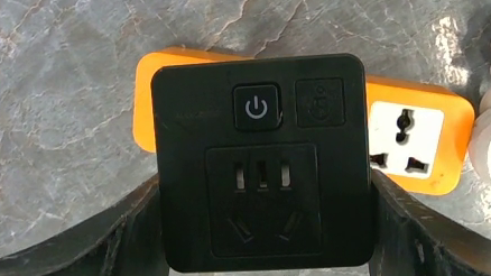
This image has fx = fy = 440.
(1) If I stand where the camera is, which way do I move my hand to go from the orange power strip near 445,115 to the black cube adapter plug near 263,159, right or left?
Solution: left
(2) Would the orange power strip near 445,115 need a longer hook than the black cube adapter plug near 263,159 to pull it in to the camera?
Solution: yes
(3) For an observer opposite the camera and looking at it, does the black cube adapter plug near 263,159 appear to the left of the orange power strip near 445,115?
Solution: no
